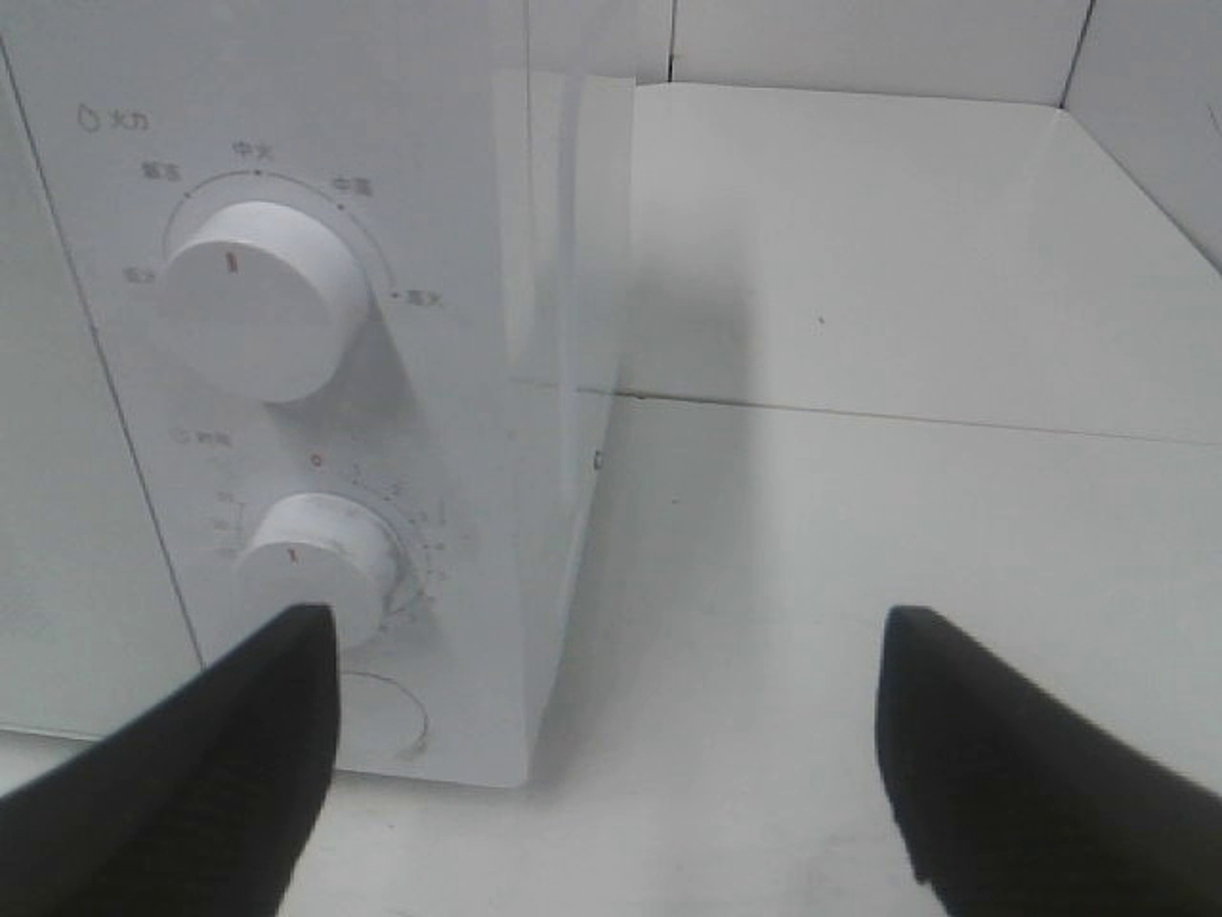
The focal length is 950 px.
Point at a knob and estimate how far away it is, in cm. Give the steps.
Pixel: (264, 297)
Edge pixels: (214, 382), (306, 217)
Size in the image = √((306 - 214)² + (382 - 217)²) = 189 px
True size ≈ 3.9 cm
Depth = focal length × true size / size in the image = 950 × 3.9 / 189 = 19.6 cm
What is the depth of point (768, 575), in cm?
39.8
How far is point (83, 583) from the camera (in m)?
0.26
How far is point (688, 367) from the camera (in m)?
0.53
